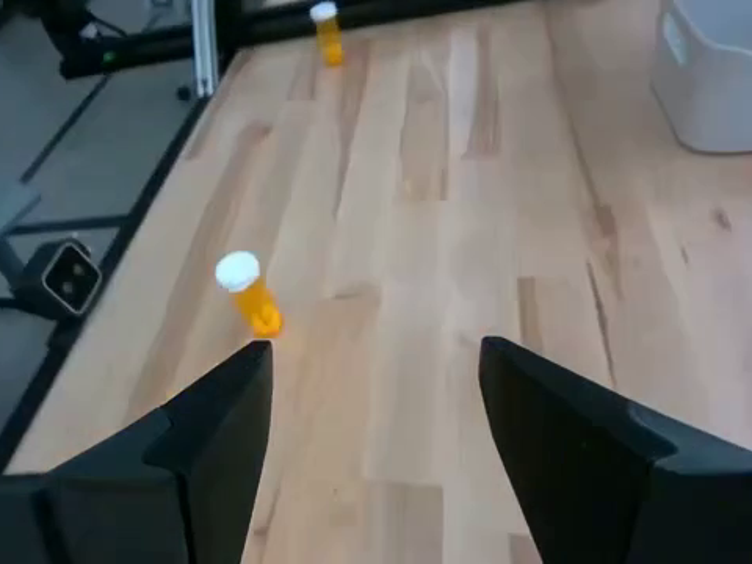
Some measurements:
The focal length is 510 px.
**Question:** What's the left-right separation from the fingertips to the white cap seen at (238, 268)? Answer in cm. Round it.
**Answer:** For the white cap seen at (238, 268): 7 centimetres left.

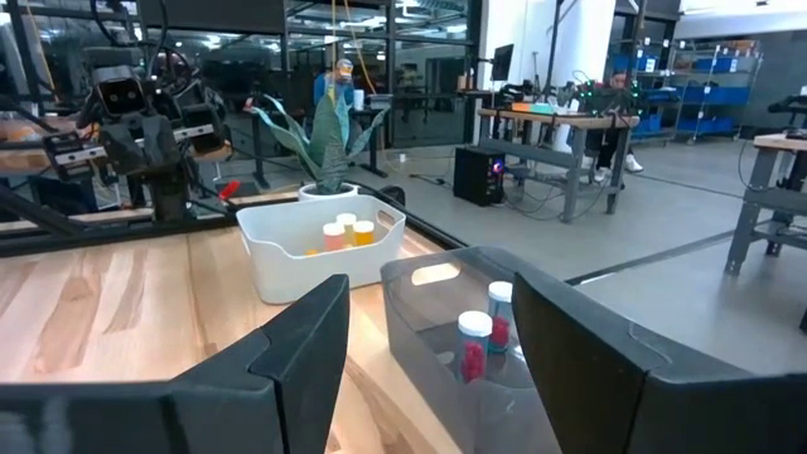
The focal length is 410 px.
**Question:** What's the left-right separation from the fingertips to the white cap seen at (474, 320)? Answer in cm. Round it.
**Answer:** For the white cap seen at (474, 320): 5 centimetres right.

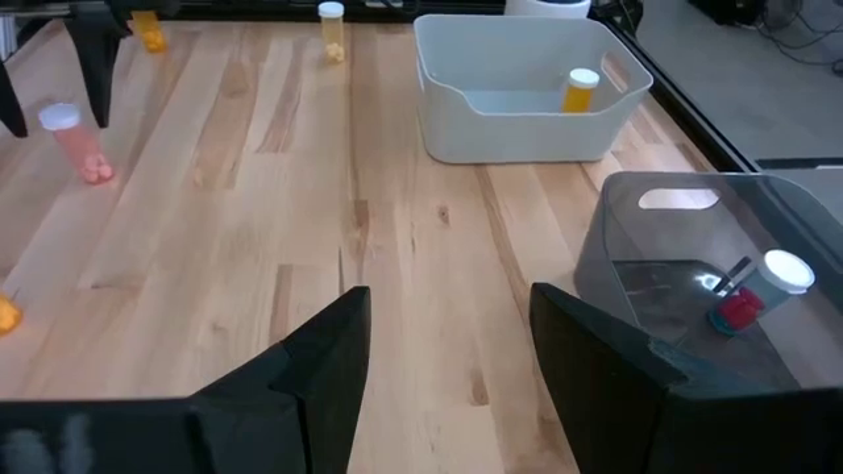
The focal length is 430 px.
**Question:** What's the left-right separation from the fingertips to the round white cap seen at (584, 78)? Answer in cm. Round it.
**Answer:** For the round white cap seen at (584, 78): 14 centimetres right.

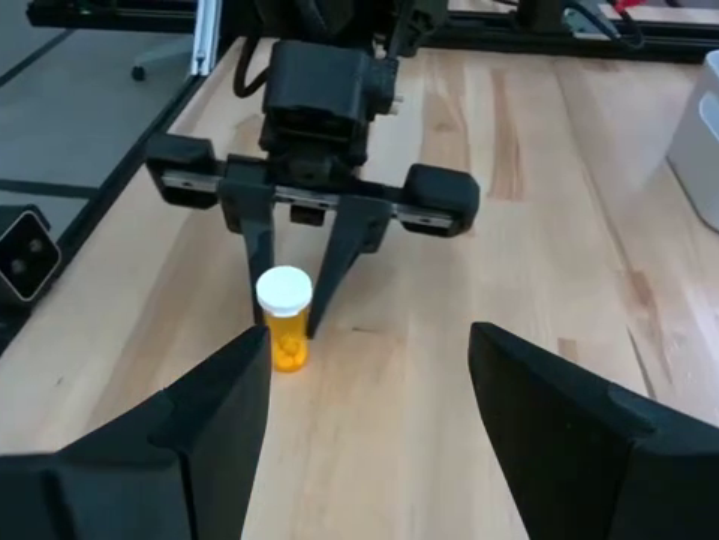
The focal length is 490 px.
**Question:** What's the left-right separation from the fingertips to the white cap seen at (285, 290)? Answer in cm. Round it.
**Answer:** For the white cap seen at (285, 290): 3 centimetres left.

